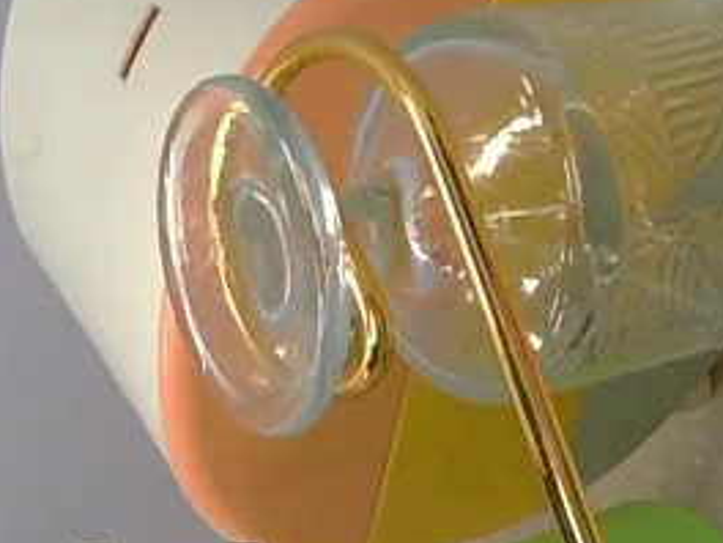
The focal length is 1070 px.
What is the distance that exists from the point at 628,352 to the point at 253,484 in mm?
147

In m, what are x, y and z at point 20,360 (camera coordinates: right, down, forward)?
(-0.181, 0.047, 0.549)

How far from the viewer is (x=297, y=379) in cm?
16.6

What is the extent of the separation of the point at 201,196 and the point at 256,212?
1.4 centimetres

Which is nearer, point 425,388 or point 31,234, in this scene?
point 425,388

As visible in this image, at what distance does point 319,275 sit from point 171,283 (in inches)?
1.44

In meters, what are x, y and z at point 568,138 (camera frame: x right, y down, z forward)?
(0.033, -0.021, 0.182)

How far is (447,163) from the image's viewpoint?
142mm

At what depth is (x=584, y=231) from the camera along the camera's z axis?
7.14 inches

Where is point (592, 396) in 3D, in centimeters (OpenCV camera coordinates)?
(7.9, 4.4, 37.9)

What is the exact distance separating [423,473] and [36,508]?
1.034 ft

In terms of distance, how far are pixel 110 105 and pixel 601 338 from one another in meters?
0.17

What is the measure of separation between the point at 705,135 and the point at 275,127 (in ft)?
0.25

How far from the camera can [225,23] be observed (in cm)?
27.1

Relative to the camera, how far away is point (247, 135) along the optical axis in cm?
16.4

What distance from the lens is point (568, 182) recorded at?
181mm

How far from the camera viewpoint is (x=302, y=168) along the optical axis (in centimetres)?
15.5

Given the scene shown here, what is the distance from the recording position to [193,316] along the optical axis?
0.593ft

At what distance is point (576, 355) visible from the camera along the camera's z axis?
19.3cm
